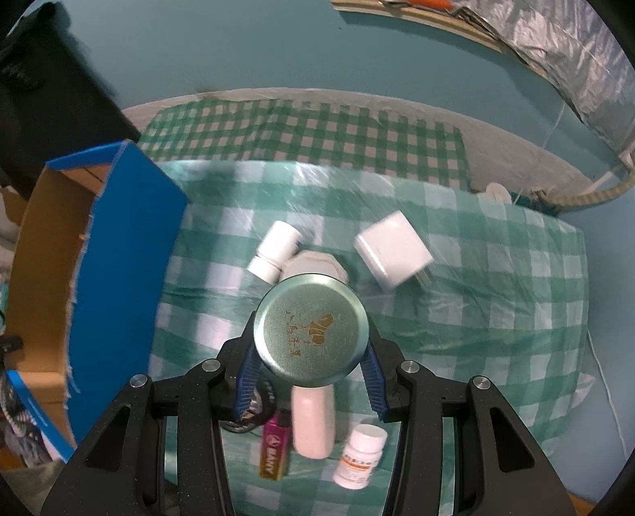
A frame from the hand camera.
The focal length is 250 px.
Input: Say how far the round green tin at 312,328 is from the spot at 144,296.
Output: about 19.4 cm
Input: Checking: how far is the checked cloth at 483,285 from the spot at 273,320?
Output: about 21.3 cm
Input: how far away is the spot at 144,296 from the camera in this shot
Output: about 19.5 cm
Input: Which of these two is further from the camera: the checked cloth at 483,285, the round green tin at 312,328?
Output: the checked cloth
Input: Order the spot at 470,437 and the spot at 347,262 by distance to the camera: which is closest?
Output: the spot at 470,437
